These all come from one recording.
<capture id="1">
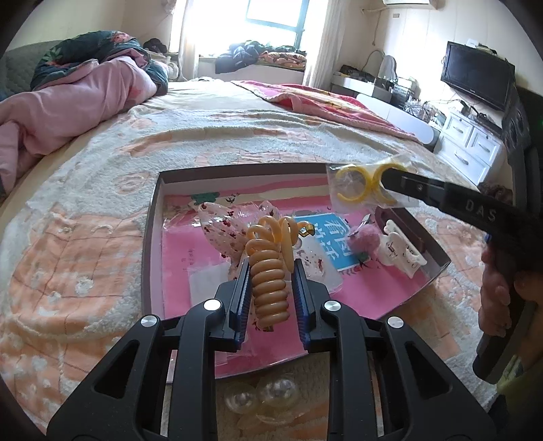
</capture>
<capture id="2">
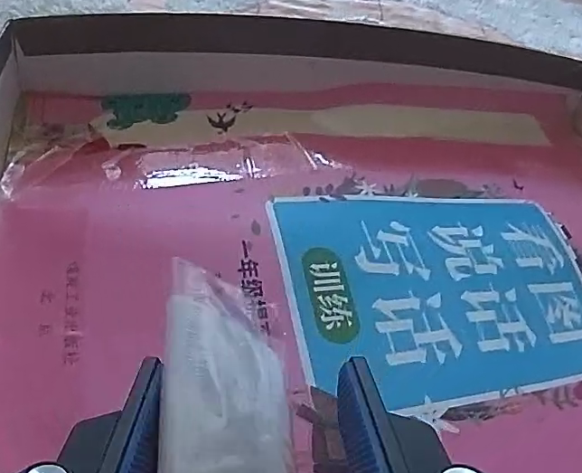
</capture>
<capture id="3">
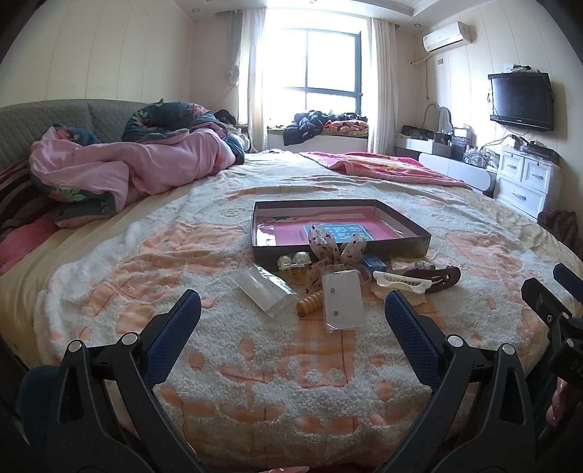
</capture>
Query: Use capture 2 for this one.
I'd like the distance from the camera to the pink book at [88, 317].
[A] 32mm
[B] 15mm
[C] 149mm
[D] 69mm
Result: [C] 149mm
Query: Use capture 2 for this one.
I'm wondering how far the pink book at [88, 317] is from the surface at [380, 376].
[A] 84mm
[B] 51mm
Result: [A] 84mm
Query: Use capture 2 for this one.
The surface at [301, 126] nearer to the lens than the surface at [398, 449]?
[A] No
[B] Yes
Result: [A] No
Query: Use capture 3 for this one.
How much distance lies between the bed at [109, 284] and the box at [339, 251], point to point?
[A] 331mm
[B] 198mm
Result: [A] 331mm
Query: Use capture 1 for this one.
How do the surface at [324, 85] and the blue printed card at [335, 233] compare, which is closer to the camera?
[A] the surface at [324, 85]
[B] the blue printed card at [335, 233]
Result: [B] the blue printed card at [335, 233]
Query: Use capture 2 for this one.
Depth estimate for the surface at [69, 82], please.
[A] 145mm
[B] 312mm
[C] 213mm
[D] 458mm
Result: [C] 213mm
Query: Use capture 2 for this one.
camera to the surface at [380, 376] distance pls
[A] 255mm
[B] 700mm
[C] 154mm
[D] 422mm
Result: [C] 154mm
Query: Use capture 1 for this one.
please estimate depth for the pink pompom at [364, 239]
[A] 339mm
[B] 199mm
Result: [B] 199mm
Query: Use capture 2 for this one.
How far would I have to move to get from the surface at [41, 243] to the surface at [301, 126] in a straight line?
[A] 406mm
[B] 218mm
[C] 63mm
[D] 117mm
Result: [D] 117mm
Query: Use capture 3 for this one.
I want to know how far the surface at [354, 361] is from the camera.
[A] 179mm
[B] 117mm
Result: [A] 179mm
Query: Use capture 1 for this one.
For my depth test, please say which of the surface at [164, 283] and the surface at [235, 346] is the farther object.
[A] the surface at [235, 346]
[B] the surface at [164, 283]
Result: [B] the surface at [164, 283]
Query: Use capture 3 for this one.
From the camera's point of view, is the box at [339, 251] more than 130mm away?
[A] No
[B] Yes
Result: [B] Yes
